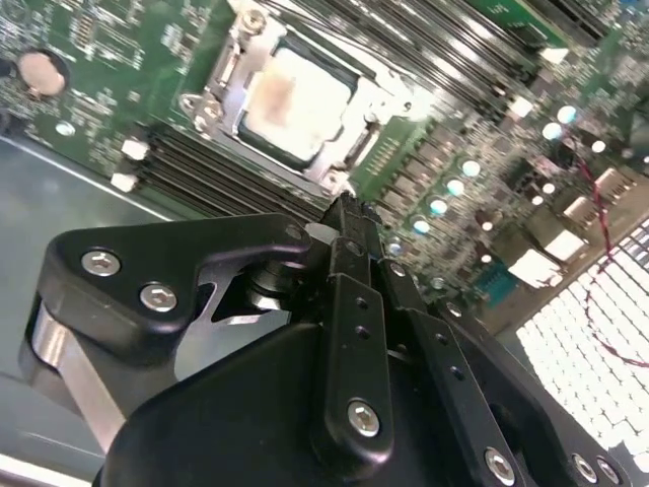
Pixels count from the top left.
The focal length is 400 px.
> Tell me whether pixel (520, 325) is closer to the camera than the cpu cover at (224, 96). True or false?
False
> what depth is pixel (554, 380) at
Looks like 7.5in.
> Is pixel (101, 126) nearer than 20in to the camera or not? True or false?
True
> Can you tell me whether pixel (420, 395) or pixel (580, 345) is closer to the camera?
Pixel (420, 395) is closer to the camera.
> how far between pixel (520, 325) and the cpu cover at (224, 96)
Just about 7.8in.
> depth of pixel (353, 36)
It's 7.1in away.
